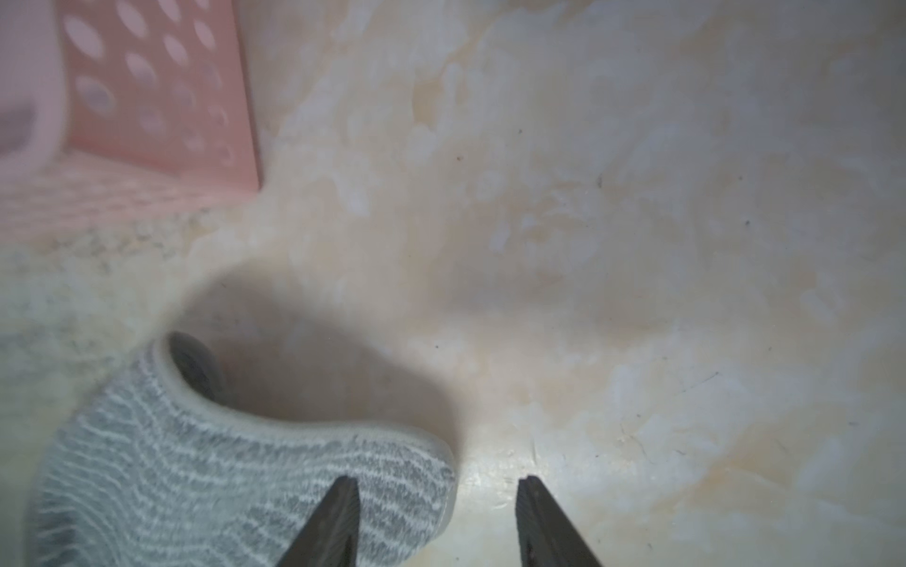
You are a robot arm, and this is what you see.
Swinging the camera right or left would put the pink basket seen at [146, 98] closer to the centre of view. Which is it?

left

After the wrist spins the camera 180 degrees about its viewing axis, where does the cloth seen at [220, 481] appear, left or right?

right

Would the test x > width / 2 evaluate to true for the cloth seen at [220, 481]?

no

